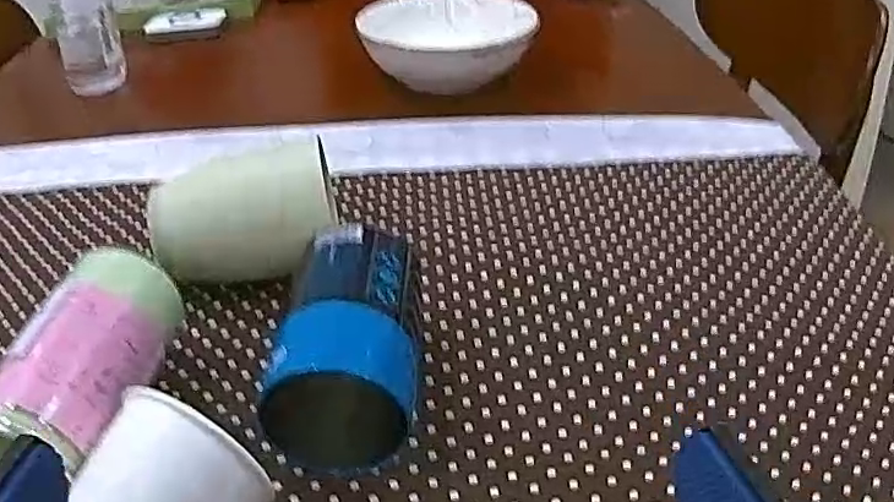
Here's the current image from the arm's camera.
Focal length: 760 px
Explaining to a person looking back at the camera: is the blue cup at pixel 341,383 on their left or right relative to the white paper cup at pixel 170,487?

left

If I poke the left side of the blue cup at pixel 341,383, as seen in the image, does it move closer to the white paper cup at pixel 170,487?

no

